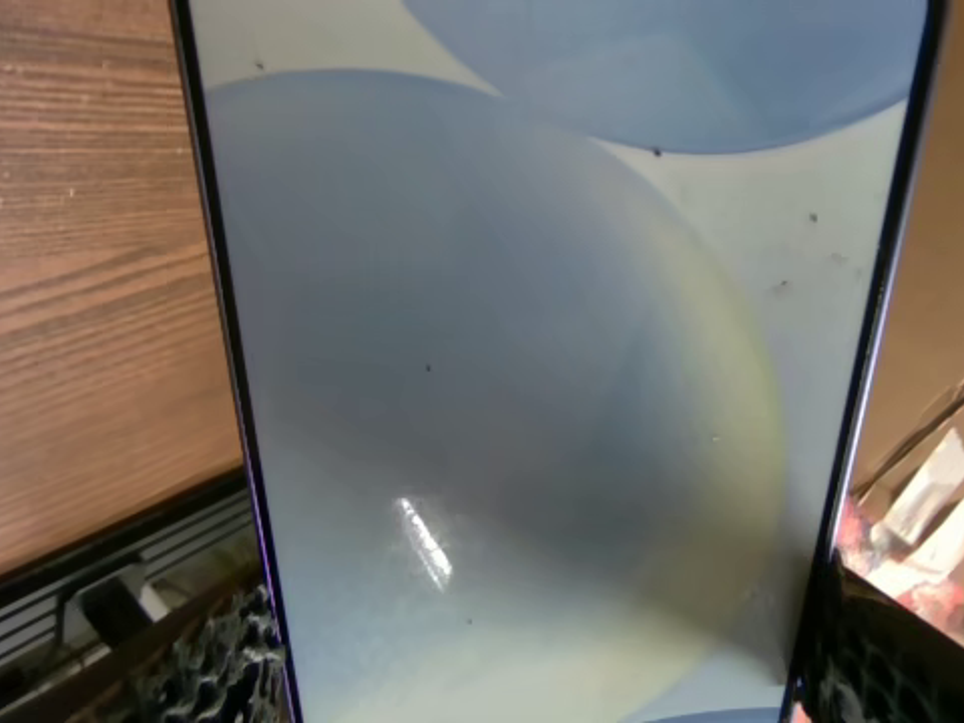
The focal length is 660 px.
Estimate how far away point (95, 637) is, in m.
0.402
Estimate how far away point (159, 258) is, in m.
0.292
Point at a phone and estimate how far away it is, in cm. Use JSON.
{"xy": [559, 197], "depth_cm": 7.0}
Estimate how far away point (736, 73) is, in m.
0.065
